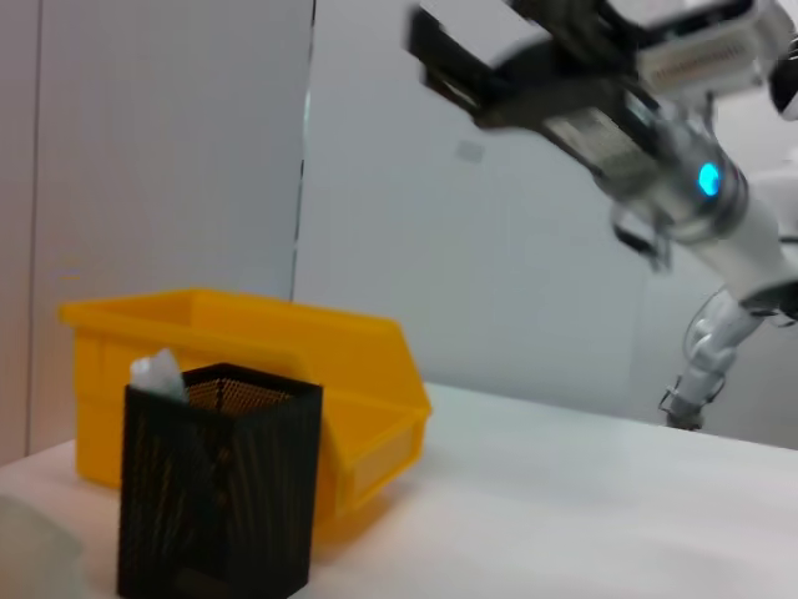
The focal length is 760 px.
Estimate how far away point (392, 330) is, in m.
0.54
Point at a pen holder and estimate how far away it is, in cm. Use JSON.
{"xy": [220, 464], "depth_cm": 34.6}
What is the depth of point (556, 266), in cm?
82.1
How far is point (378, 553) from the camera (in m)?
0.46
